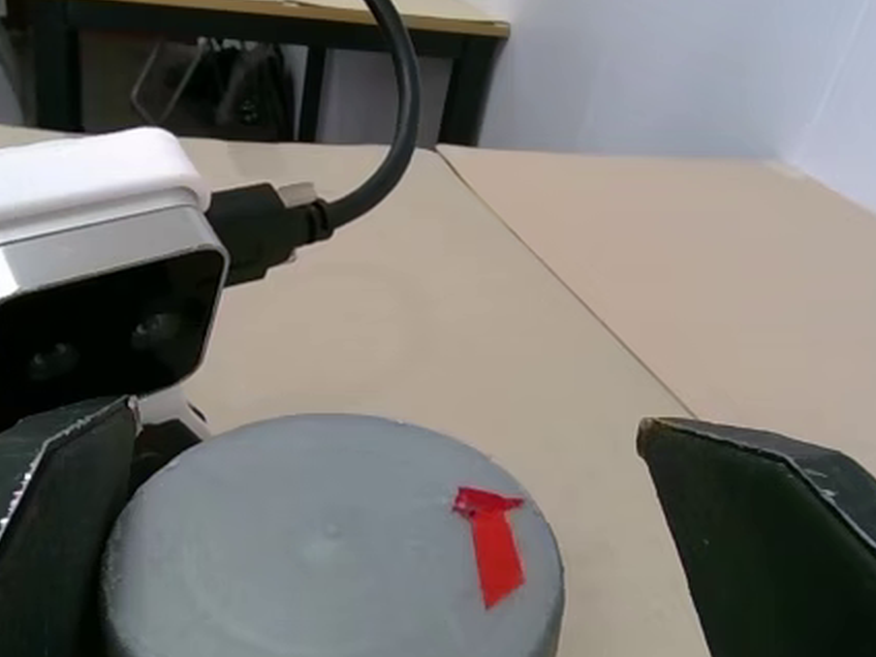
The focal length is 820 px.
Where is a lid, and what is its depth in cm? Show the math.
Position in the image: (323, 577)
Edge pixels: (102, 579), (559, 635)
Size in pixels = √((559 - 102)² + (635 - 579)²) = 460 px
Actual size ≈ 4.5 cm
Depth = focal length · actual size / size in pixels = 820 · 4.5 / 460 = 8.0 cm
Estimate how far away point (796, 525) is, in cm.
7.2
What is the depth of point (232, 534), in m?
0.085
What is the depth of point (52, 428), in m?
0.079
